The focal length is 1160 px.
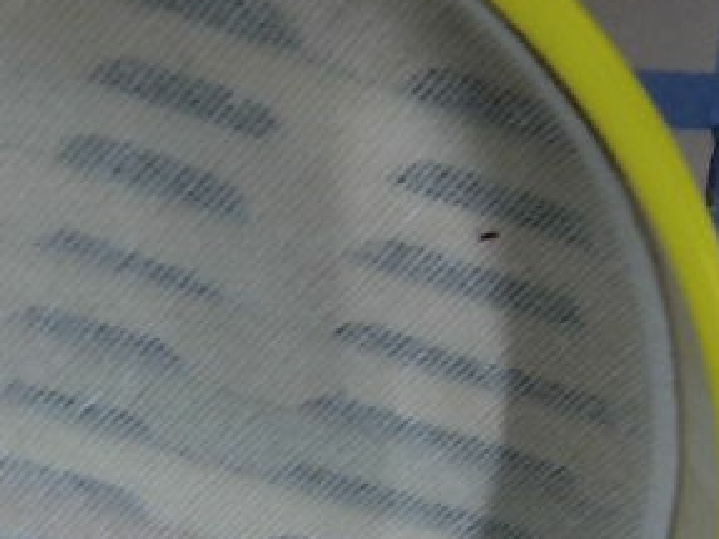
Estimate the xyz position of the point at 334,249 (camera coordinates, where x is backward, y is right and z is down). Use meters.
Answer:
(-0.187, -0.004, -0.003)

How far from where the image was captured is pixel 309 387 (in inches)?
7.59

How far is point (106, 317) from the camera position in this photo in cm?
18.8

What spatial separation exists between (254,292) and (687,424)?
7.2 centimetres

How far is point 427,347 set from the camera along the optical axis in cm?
19.1

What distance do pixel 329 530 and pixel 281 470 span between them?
14mm

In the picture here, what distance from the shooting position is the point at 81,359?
0.190 meters

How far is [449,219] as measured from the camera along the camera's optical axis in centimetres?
18.5

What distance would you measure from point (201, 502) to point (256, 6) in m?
0.083

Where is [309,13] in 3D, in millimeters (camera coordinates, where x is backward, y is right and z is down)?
(-176, -7, -38)

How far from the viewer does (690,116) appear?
207 mm

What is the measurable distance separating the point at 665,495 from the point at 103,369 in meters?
0.095

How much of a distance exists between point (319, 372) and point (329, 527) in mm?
29

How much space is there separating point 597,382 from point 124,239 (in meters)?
0.080

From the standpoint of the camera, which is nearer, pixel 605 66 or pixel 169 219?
pixel 605 66

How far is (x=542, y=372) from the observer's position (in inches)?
7.54

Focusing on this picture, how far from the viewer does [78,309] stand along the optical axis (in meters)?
0.188

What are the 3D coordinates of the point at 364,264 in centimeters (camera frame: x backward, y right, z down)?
(-18.7, 0.1, -0.1)

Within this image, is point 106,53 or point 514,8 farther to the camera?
point 106,53

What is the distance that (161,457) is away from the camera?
0.196 m

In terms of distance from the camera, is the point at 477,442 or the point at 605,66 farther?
the point at 477,442
